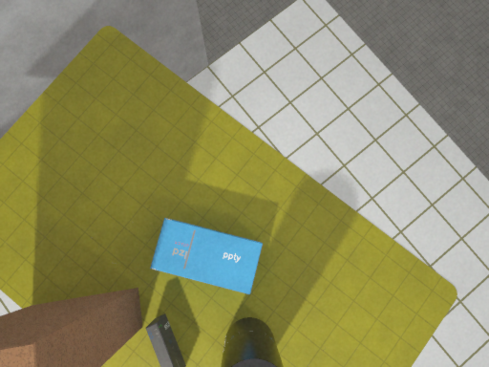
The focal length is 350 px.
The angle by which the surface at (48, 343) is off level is 90 deg.
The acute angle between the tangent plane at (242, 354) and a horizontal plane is 90 deg.
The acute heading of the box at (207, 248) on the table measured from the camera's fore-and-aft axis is 80 deg.
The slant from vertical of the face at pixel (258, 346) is 0 deg.
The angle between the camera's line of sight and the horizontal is 82 deg.
